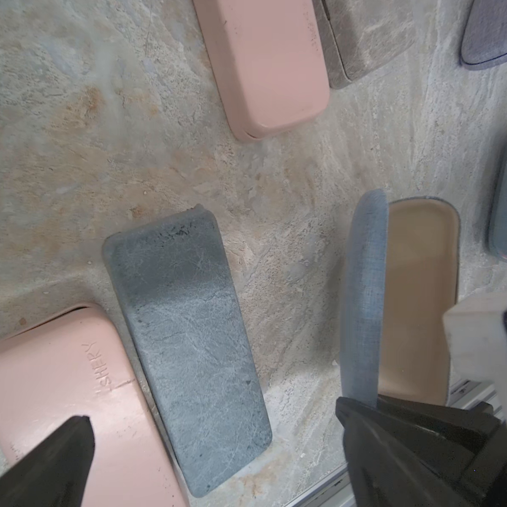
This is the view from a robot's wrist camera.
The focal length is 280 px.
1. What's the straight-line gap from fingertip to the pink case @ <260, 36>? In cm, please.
19.2 centimetres
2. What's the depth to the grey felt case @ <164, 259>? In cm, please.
15.3 centimetres
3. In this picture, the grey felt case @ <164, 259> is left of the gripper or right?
left
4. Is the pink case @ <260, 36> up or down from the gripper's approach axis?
up
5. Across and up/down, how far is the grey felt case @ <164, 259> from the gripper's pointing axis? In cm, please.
3.0 centimetres to the left and 2.2 centimetres up
